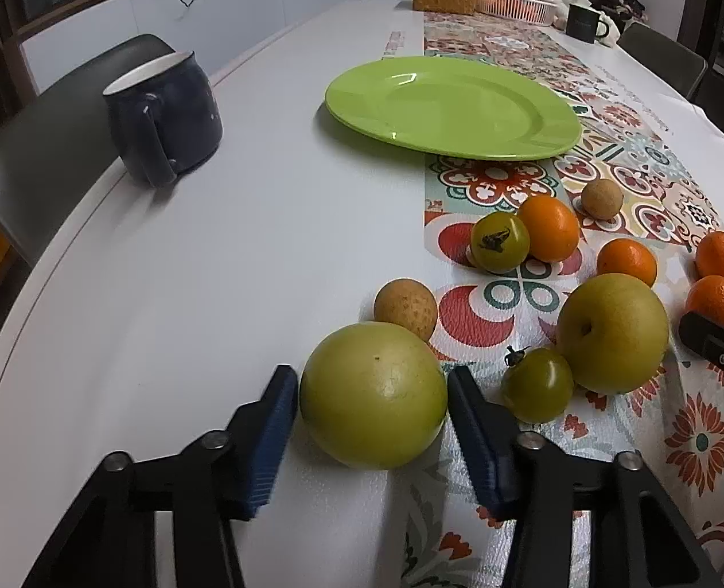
Question: Point to a large yellow pear. Answer in JSON.
Answer: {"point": [611, 333]}

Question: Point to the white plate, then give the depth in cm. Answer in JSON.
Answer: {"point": null, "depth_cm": null}

Question: Find the pink basket and give the pixel. Answer in JSON.
Answer: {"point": [514, 3]}

Question: At which pixel can you see the empty green plate, and how far away, in cm? Answer in JSON.
Answer: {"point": [454, 109], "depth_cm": 26.7}

